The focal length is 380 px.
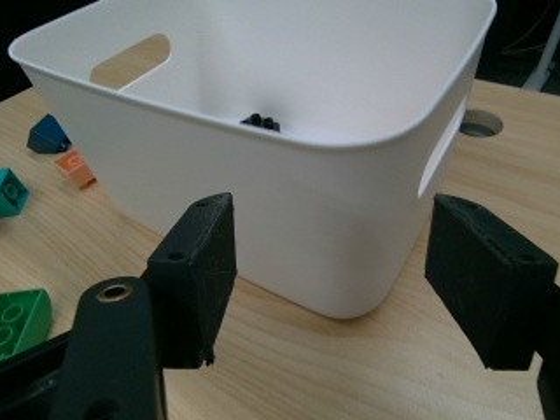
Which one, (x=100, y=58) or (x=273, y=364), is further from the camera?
(x=100, y=58)

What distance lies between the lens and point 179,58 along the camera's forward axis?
1.144 feet

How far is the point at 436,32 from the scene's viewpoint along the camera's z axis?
9.70 inches

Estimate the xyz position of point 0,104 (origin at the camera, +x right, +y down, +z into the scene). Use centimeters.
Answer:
(-36.9, -14.0, 52.1)

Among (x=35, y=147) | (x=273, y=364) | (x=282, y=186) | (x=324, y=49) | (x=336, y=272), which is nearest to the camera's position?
(x=282, y=186)

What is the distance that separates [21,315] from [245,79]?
0.870 feet

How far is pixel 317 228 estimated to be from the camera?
17.3 centimetres

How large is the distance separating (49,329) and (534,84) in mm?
1797

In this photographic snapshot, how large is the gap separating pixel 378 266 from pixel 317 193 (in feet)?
0.22

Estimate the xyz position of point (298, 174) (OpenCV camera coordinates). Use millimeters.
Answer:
(7, -14, 149)

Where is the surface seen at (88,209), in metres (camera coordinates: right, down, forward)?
(-0.172, -0.001, 0.352)

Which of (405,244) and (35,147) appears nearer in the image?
(405,244)

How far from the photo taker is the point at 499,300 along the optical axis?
64 millimetres

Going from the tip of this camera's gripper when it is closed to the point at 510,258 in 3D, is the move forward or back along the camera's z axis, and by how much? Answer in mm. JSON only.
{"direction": "back", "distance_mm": 49}

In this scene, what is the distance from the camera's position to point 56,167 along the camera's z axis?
0.36 metres

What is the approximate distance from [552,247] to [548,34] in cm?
187.6

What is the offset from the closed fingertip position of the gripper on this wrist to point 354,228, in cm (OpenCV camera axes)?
(1.8, 0.2, 5.4)

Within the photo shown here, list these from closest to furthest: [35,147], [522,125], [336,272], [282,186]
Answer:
[282,186] < [336,272] < [522,125] < [35,147]

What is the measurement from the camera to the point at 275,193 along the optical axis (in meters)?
0.17

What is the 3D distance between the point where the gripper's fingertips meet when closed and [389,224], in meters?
0.07

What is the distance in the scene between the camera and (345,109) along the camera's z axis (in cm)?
32.8

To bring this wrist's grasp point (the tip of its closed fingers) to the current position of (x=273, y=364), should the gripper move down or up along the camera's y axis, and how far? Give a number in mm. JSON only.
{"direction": "down", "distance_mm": 88}

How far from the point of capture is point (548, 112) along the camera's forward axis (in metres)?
0.36

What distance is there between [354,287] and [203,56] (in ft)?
0.89

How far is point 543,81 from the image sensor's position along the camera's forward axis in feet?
4.87

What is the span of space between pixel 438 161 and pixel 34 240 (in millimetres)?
327

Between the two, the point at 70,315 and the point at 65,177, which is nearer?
the point at 70,315
